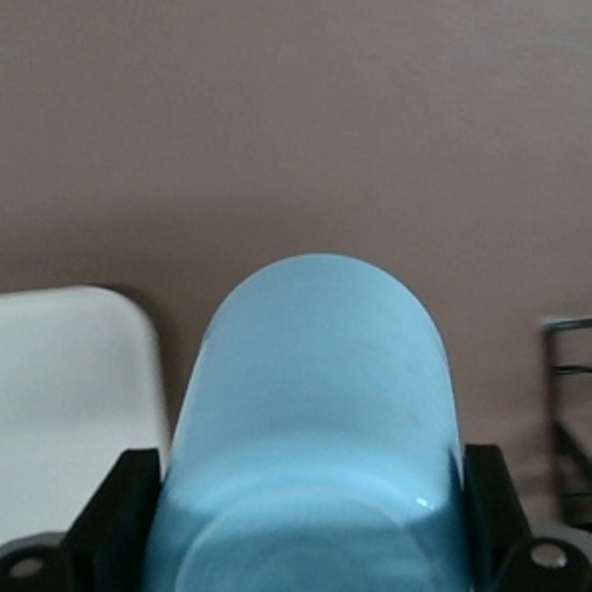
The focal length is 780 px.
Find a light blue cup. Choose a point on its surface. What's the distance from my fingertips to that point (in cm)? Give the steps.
Where the fingertips would meet: at (312, 480), depth: about 16.4 cm
Light blue cup: at (307, 533), depth: about 12.6 cm
Forward = object depth - fingertip depth = 12.6 - 16.4 = -3.8 cm
Right of the fingertips: about 0.2 cm
Down from the fingertips: about -0.6 cm
Distance = sqrt(forward^2 + right^2 + down^2) = sqrt((-3.8)^2 + 0.2^2 + (-0.6)^2) = 3.9 cm
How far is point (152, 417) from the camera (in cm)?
44.3
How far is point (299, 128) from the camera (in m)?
0.438
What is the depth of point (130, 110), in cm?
43.0
